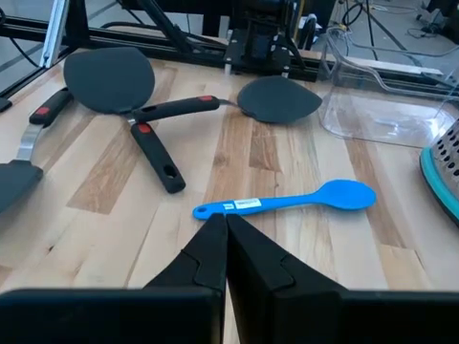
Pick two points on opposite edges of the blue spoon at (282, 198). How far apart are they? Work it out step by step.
Actual size ≈ 18.7 cm
Edge pixels: (206, 203), (375, 193)
Size in pixels = √((375 − 206)² + (203 − 193)²) = 169 px
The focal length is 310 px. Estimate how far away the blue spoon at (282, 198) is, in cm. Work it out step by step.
Distance = focal length × actual size / size in pixels = 310 × 18.7 / 169 = 34.3 cm
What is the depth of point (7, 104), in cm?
43.4
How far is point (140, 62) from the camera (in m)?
0.475
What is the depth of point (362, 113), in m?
0.499
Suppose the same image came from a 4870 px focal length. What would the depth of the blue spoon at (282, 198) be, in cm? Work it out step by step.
Distance = focal length × actual size / size in pixels = 4870 × 18.7 / 169 = 538.9 cm
